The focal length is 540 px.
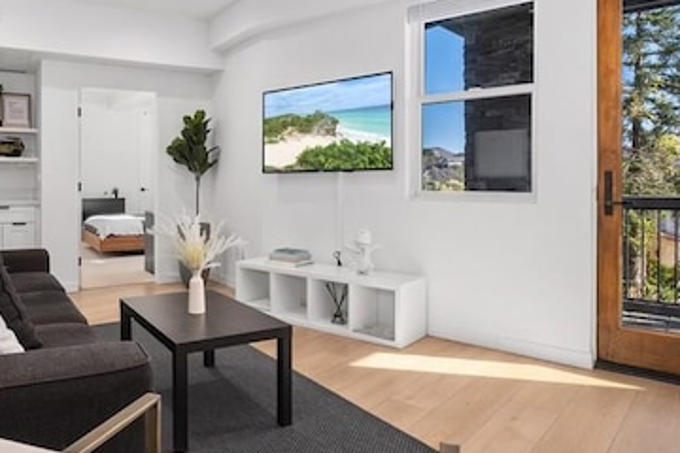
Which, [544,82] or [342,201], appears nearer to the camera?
[544,82]

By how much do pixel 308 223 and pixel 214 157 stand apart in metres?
1.58

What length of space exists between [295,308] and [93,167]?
5388mm

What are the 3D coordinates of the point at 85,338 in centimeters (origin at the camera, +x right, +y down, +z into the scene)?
(-99, 44, 202)

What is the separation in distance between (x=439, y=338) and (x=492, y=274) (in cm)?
58

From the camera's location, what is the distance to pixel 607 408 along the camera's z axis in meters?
2.82

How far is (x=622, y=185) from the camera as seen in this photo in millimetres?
3250

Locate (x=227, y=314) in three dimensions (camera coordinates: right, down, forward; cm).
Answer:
(-55, 41, 258)

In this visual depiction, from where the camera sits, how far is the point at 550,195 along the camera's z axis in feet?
11.1

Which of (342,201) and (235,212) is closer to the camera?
(342,201)

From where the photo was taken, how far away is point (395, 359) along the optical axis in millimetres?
3392

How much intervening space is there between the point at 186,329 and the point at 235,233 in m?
2.95

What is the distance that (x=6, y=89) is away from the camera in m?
4.94

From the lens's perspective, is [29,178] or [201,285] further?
[29,178]

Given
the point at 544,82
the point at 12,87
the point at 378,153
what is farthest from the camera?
the point at 12,87

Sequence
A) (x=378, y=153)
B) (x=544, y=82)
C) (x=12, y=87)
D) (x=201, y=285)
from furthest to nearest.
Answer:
(x=12, y=87) > (x=378, y=153) > (x=544, y=82) > (x=201, y=285)

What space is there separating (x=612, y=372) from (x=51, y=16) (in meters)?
4.83

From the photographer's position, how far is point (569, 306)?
337 centimetres

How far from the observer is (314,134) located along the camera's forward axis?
433 cm

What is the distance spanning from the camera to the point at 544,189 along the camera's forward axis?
3.40m

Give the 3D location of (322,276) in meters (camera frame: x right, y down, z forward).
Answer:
(-0.15, 0.34, 3.91)

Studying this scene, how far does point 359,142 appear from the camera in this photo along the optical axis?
13.4ft

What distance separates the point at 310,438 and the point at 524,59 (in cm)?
258
